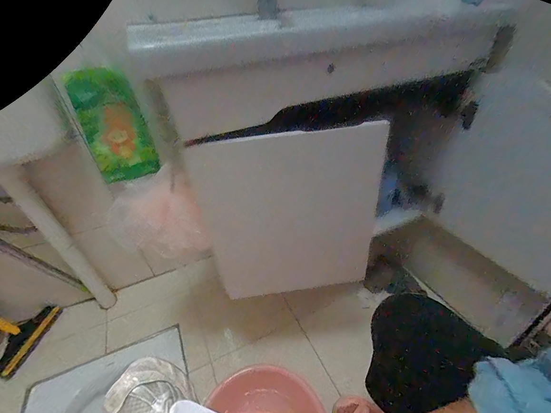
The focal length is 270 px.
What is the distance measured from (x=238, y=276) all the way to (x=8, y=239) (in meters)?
0.624

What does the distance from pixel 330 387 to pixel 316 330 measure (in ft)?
0.503

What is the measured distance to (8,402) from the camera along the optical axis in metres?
0.768

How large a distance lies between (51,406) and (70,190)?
22.90 inches

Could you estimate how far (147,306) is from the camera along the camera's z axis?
966mm

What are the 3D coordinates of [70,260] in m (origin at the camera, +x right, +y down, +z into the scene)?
(-0.623, 0.164, 0.828)

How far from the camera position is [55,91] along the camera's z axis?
2.080 feet

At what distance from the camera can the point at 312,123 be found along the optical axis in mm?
510

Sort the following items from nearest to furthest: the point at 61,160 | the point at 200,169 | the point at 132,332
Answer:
the point at 200,169
the point at 61,160
the point at 132,332

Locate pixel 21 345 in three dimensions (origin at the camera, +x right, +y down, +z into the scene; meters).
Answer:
(-0.783, 0.428, 0.839)

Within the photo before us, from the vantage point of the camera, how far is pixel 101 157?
0.698 m

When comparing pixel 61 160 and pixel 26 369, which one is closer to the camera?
pixel 61 160

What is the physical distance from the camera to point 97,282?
90.6cm

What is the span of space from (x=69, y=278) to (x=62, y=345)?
0.221 m

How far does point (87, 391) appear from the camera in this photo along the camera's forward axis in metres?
0.770

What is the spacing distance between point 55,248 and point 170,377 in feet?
2.292

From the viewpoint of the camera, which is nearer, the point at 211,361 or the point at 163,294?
the point at 211,361

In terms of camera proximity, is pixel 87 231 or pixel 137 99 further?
pixel 87 231

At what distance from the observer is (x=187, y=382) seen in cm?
33.5

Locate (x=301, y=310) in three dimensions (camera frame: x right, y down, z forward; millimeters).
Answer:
(88, 345, 904)

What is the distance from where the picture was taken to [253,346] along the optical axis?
2.816 ft

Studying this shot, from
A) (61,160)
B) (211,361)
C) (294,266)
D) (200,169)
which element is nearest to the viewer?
(200,169)

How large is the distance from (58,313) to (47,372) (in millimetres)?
174
